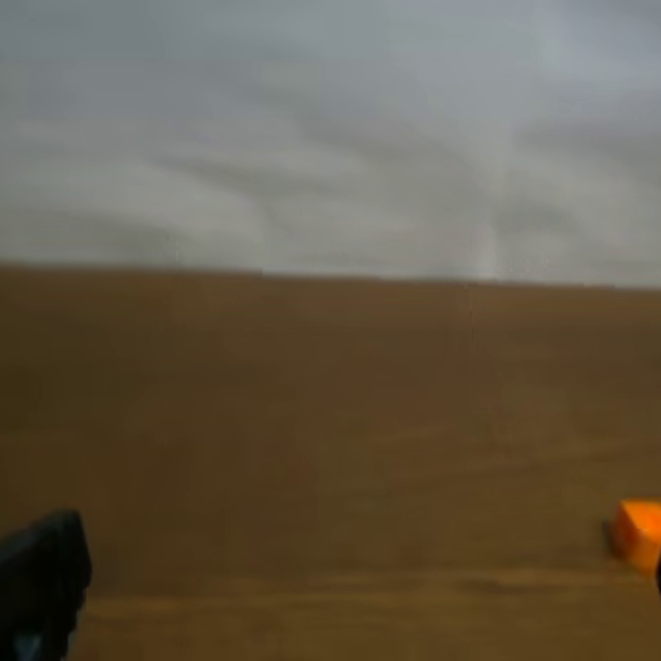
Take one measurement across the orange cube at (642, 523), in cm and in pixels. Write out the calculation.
Physical size: about 3.7 cm
Edge pixels: (629, 560), (650, 501)
Size in the image = sqrt((650 - 629)^2 + (560 - 501)^2) = 63 px
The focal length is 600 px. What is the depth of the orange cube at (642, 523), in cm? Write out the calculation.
Distance = focal length * physical size / size in the image = 600 * 3.7 / 63 = 35.2 cm
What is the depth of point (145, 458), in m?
0.38
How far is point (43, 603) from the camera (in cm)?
8.8
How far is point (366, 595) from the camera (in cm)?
31.1
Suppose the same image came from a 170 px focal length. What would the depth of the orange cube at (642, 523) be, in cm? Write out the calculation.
Distance = focal length * physical size / size in the image = 170 * 3.7 / 63 = 10.0 cm
